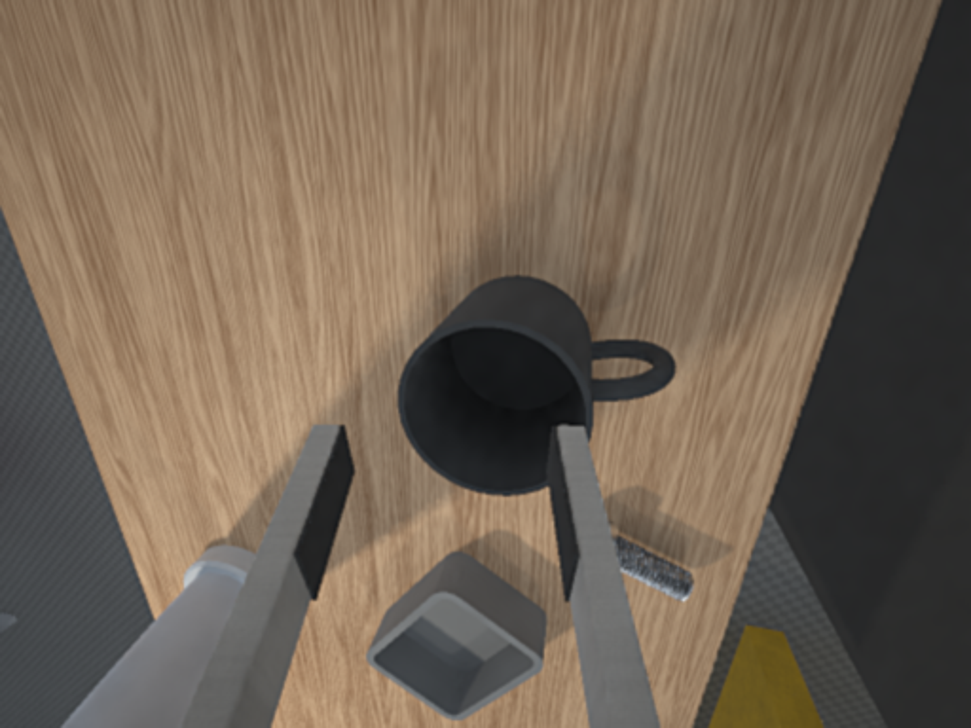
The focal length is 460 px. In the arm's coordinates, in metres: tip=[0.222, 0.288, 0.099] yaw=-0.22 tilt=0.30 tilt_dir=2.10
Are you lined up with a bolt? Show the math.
Bolt: pixel (653, 567)
Where the gripper would land: (510, 324)
Gap right in the picture: about 0.097 m
Gap up in the picture: about -0.144 m
Picture right, in the arm's axes = (cos(yaw), sin(yaw)) = (cos(-0.22), sin(-0.22)) = (0.976, -0.218)
Picture up, in the arm's axes = (-sin(yaw), cos(yaw)) = (0.218, 0.976)
Move = gap right * picture right + gap up * picture up = 0.097 * (0.976, -0.218) + (-0.144) * (0.218, 0.976) = (0.063, -0.162) m
New position = tip + move = (0.222, 0.288) + (0.063, -0.162) = (0.285, 0.126) m
Length of the move = sqrt(0.063^2 + (-0.162)^2) = 0.174 m
Lined up (within 0.02 m)? 0.174 >= 0.02, so no
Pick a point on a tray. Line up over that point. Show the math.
Tray: pixel (456, 641)
Where the gripper would land: (510, 324)
Gap right in the picture: about -0.036 m
Gap up in the picture: about -0.276 m
Picture right, in the arm's axes = (cos(yaw), sin(yaw)) = (cos(-0.22), sin(-0.22)) = (0.976, -0.218)
Picture up, in the arm's axes = (-sin(yaw), cos(yaw)) = (0.218, 0.976)
Move = gap right * picture right + gap up * picture up = -0.036 * (0.976, -0.218) + (-0.276) * (0.218, 0.976) = (-0.095, -0.262) m
New position = tip + move = (0.222, 0.288) + (-0.095, -0.262) = (0.127, 0.026) m
Length of the move = sqrt((-0.095)^2 + (-0.262)^2) = 0.279 m
Already lined up (within 0.02 m)? 0.279 >= 0.02, so no
